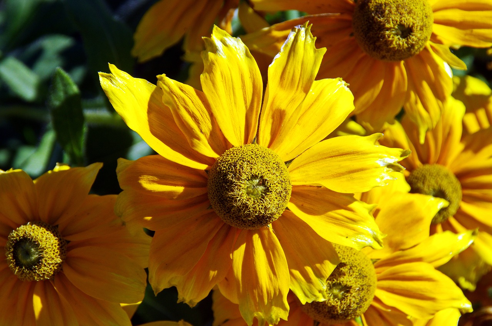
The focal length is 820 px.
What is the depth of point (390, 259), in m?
0.247
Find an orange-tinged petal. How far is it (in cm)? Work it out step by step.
Position in the image: (289, 85)
Endpoints: (268, 147), (309, 26)
Size in pixels = sqrt((309 - 268)^2 + (147 - 26)^2) = 128 px
Actual size ≈ 3.4 cm
Distance = focal length * actual size / size in pixels = 820 * 3.4 / 128 = 21.8 cm
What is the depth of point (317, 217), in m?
0.219
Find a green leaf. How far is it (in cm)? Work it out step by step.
Position in the image: (67, 115)
Endpoints: (57, 68), (77, 164)
Size in pixels = sqrt((77 - 57)^2 + (164 - 68)^2) = 98 px
Actual size ≈ 3.2 cm
Distance = focal length * actual size / size in pixels = 820 * 3.2 / 98 = 26.8 cm
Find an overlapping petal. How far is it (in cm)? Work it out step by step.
Position in the image: (347, 164)
Endpoints: (289, 169), (408, 155)
Size in pixels = sqrt((408 - 289)^2 + (169 - 155)^2) = 120 px
Actual size ≈ 3.2 cm
Distance = focal length * actual size / size in pixels = 820 * 3.2 / 120 = 21.9 cm
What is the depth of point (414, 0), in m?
0.236
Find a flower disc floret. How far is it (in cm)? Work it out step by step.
Position in the image: (249, 186)
Endpoints: (243, 227), (255, 144)
Size in pixels = sqrt((255 - 243)^2 + (227 - 144)^2) = 84 px
Actual size ≈ 2.2 cm
Distance = focal length * actual size / size in pixels = 820 * 2.2 / 84 = 21.5 cm
